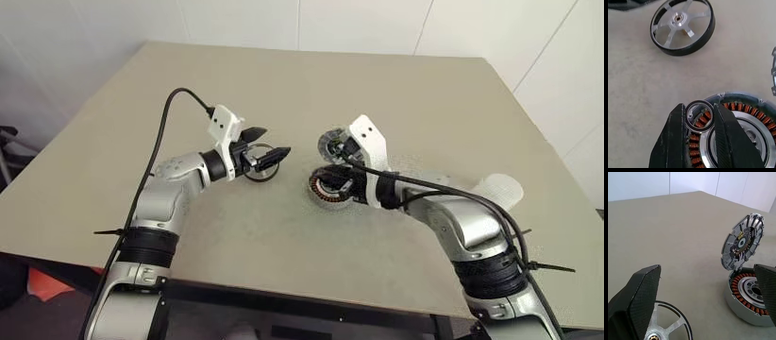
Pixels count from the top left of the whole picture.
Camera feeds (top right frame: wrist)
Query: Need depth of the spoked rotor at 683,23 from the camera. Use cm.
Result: around 20.5 cm
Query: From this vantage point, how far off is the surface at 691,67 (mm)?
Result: around 188 mm
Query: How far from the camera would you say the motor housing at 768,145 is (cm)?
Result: around 12.0 cm
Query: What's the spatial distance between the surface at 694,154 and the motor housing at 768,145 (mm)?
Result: around 49 mm
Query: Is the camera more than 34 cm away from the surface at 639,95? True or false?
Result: false
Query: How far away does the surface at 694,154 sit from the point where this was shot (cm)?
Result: around 11.5 cm
